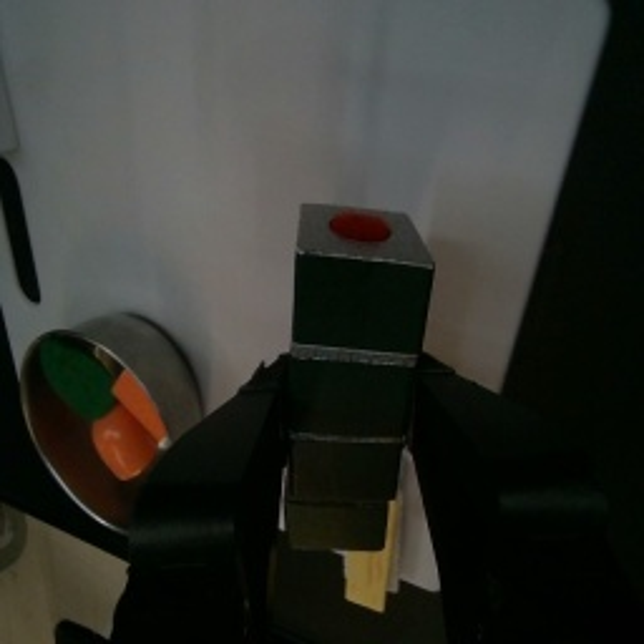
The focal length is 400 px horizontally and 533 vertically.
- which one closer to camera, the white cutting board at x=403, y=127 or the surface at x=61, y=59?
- The white cutting board at x=403, y=127 is closer to the camera.
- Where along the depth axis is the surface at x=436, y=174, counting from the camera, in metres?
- Looks like 0.181 m.
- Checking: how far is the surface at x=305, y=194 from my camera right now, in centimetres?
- Somewhere near 20.2 cm.
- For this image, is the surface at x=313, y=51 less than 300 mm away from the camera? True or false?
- True
